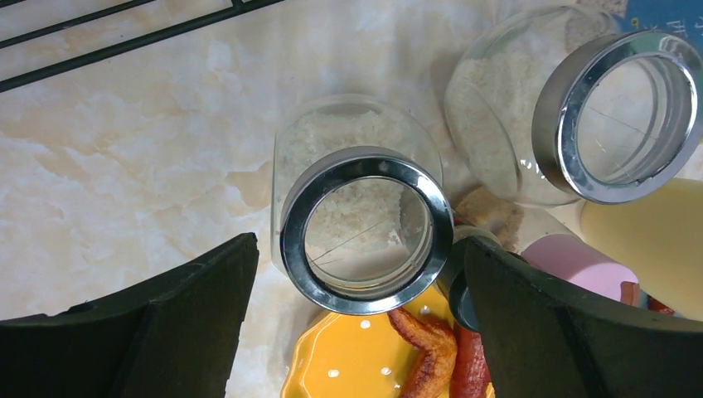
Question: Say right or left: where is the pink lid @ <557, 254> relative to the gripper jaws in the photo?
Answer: right

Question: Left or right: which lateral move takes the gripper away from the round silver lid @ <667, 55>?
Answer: left

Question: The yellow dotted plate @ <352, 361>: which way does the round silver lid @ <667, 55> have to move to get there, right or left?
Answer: left

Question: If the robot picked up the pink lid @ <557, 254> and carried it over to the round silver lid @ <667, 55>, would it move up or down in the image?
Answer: up

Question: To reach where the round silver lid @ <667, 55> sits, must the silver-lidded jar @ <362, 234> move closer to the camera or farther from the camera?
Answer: closer

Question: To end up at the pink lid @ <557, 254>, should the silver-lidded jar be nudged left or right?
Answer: right

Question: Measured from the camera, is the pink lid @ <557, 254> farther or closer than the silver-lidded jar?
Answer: closer

